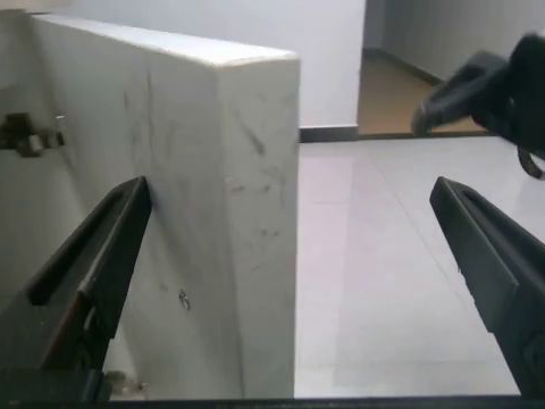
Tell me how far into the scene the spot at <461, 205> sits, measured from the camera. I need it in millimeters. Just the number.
106

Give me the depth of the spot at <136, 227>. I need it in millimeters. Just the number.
108

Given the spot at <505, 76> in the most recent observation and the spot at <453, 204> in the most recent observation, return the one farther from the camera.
spot at <505, 76> in the most recent observation

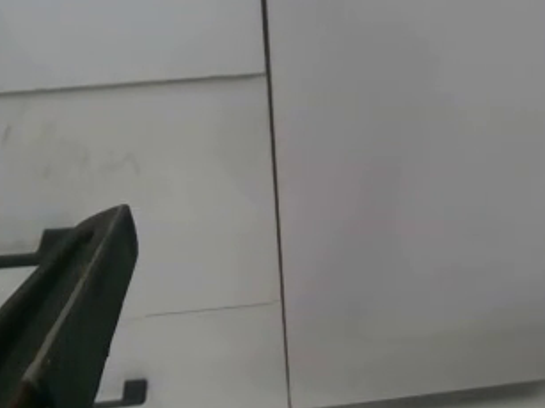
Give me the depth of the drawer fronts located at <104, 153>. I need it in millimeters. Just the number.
328

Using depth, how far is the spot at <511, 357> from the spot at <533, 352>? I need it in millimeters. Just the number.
21

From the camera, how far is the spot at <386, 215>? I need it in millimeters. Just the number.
379

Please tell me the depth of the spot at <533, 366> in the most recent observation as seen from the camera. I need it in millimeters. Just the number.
558

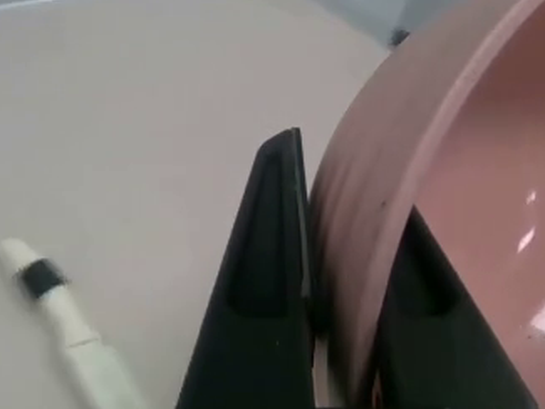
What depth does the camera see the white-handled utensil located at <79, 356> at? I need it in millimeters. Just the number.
308

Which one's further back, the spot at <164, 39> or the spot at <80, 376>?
spot at <164, 39>

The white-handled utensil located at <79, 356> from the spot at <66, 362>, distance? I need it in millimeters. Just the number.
8

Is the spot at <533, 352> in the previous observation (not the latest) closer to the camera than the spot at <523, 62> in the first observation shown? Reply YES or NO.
NO

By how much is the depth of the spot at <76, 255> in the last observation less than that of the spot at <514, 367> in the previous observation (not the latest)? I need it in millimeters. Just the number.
191

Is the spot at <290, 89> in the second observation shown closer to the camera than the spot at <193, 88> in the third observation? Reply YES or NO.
YES

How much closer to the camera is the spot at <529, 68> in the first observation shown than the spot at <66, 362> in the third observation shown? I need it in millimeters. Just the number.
128

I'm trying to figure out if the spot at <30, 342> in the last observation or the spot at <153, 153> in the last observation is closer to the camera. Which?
spot at <30, 342> in the last observation

